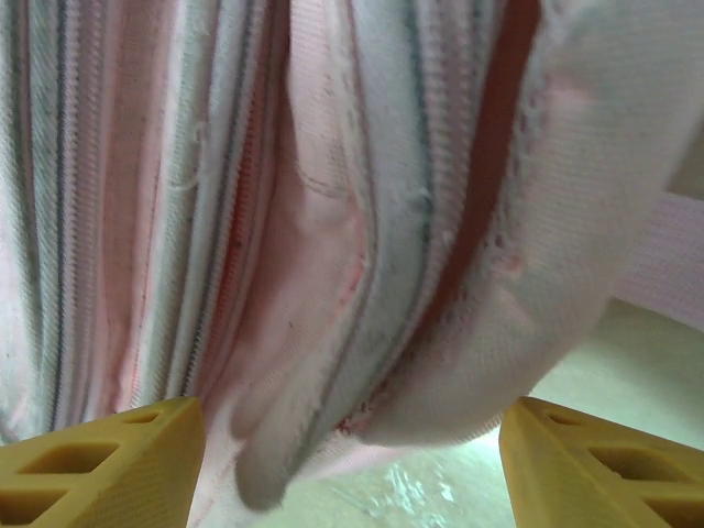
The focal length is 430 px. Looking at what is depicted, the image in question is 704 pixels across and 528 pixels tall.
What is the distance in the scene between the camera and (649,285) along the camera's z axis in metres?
0.098

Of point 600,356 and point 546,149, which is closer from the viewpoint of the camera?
point 546,149

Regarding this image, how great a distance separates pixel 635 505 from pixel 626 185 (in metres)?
0.042

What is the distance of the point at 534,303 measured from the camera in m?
0.068

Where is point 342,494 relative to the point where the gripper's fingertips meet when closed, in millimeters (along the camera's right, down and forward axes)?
(-3, 61, 82)

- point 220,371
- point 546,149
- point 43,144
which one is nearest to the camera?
point 546,149

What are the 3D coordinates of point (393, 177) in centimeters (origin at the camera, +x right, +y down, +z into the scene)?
(0.7, -1.3, 6.8)

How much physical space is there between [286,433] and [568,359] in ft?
0.245

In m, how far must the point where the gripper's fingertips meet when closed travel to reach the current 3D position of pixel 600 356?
0.064

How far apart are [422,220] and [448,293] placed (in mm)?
16

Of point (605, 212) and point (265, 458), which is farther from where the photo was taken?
point (265, 458)

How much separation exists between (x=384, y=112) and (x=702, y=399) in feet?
0.308

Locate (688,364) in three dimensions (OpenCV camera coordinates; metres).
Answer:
(0.075, 0.023, 0.095)

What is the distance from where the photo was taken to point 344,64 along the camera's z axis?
0.214ft

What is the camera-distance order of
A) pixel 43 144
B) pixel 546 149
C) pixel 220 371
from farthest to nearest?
1. pixel 220 371
2. pixel 43 144
3. pixel 546 149

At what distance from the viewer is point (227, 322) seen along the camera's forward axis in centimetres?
9.7

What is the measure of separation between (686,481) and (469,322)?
37 millimetres

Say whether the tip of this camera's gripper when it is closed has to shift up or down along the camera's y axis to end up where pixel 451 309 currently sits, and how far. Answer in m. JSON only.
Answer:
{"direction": "up", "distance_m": 0.025}

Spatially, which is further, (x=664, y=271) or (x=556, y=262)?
(x=664, y=271)

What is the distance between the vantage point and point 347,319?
0.077 metres

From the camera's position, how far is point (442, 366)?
0.079m

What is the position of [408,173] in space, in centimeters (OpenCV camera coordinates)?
(0.9, -1.4, 6.7)

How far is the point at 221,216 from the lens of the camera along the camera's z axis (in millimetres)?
84

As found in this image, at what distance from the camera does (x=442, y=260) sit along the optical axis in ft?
0.239

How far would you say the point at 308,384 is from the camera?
0.272 feet

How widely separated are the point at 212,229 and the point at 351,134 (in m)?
0.034

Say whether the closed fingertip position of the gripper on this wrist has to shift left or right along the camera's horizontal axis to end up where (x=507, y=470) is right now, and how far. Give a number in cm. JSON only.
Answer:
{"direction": "right", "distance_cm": 3.3}
